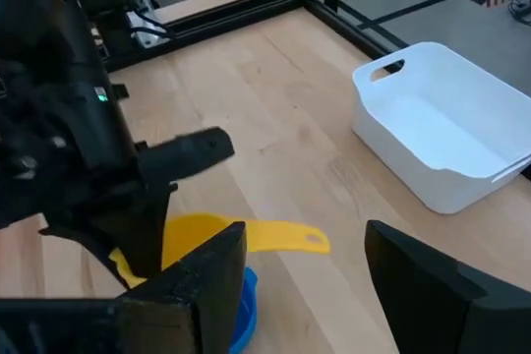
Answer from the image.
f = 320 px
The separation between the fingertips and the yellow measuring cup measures 129 mm.
